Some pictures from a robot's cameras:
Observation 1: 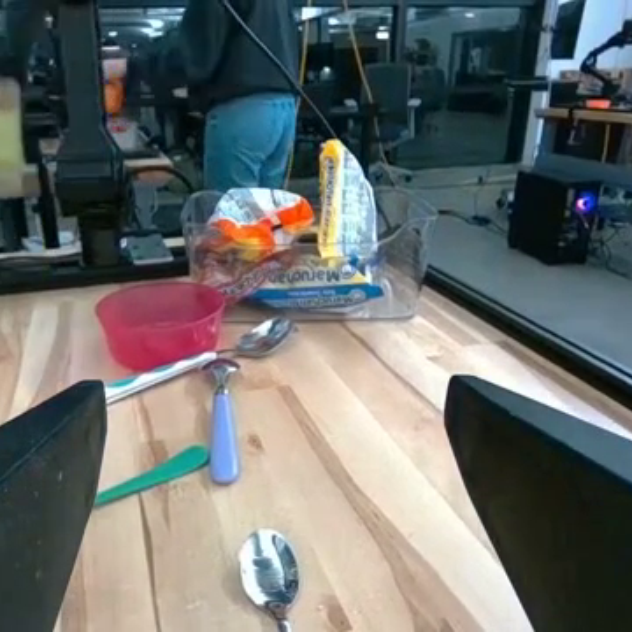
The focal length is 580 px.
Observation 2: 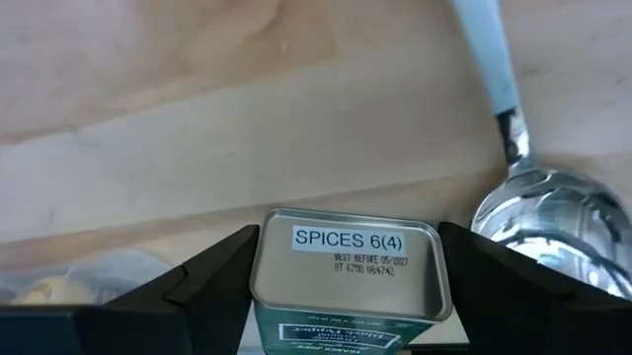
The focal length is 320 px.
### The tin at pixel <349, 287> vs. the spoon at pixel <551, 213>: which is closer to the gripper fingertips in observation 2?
the tin

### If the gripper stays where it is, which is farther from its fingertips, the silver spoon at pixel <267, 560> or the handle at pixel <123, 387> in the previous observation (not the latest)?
the handle

